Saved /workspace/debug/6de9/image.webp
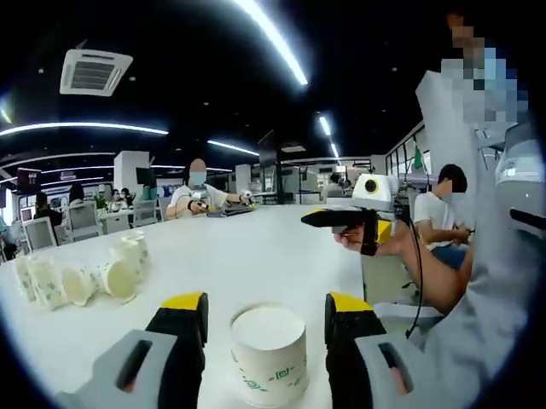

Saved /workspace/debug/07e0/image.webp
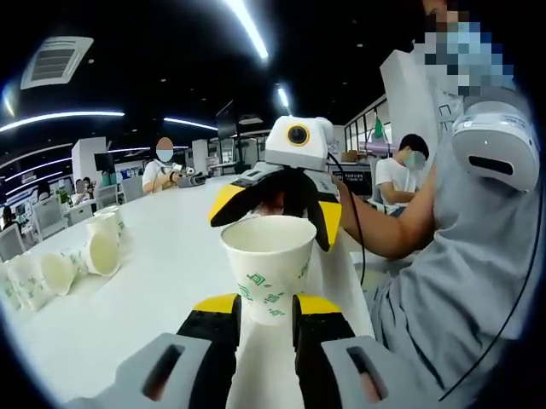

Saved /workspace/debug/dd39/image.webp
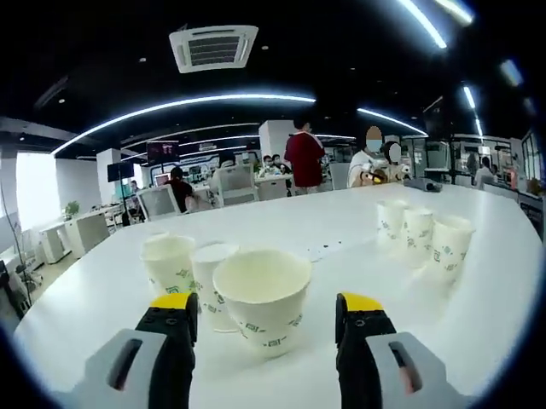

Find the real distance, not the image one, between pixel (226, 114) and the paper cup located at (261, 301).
That's roughly 528.4 centimetres.
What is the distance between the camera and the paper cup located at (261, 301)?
9.5 centimetres from the camera.
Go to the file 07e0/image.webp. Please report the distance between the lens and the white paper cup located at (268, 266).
I'd say 11.6 centimetres.
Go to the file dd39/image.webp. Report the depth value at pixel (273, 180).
276.5 centimetres.
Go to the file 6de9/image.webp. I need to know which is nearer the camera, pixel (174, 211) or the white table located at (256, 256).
The white table located at (256, 256) is nearer the lens.
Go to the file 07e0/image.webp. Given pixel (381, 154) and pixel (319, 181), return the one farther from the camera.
pixel (381, 154)
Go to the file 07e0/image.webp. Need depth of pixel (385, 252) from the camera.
The camera is 31.1 centimetres from pixel (385, 252).
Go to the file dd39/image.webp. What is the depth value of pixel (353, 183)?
126.1 centimetres, roughly.
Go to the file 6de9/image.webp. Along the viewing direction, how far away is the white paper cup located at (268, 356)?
That's 8.4 centimetres.
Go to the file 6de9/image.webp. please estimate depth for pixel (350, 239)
30.6 centimetres.
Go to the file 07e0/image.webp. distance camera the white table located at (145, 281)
20.1 centimetres from the camera.
